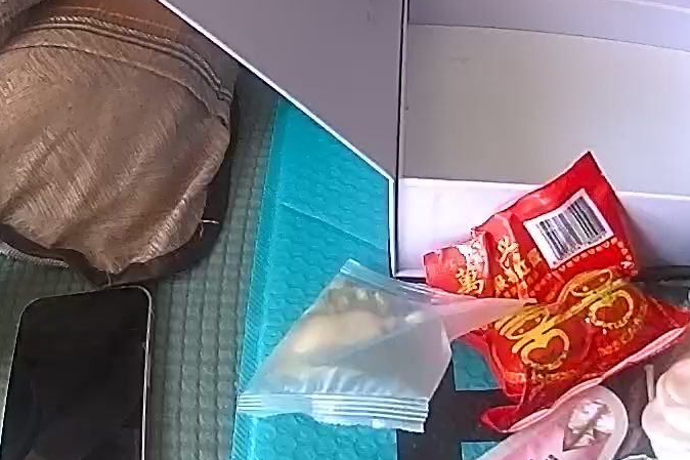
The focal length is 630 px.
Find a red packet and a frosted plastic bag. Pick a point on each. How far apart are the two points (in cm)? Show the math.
Red packet: pixel (556, 247), depth: about 25.2 cm
Frosted plastic bag: pixel (369, 352), depth: about 23.4 cm
Gap in the image plane: about 8.6 cm
Depth gap = 25.2 - 23.4 = 1.8 cm
Straight-line distance = sqrt(gap in the image plane^2 + depth gap^2) = sqrt(8.6^2 + 1.8^2) = 8.8 cm
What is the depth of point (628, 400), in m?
0.232
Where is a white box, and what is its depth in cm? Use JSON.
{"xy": [471, 76], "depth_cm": 37.9}
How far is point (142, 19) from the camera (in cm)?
30.6
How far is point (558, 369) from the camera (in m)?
0.228
